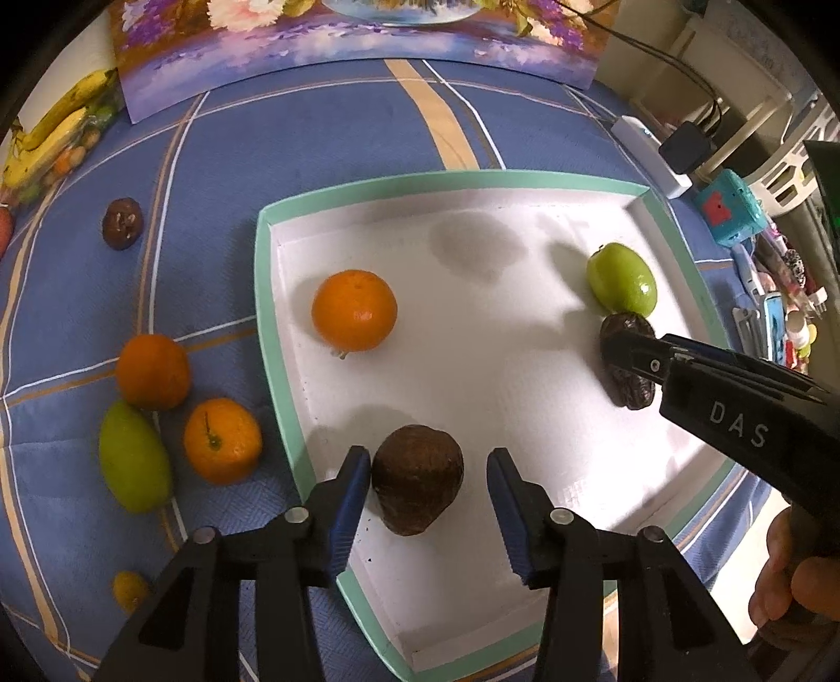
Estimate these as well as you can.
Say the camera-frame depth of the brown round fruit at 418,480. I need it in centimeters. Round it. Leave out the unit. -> 10
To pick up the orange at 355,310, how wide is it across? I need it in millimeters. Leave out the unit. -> 34
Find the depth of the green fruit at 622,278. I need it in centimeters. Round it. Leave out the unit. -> 15
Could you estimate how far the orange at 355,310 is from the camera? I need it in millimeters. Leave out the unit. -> 117
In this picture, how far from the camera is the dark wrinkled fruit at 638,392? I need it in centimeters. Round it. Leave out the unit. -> 14
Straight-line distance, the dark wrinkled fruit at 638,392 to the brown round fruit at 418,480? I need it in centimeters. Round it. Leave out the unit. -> 13
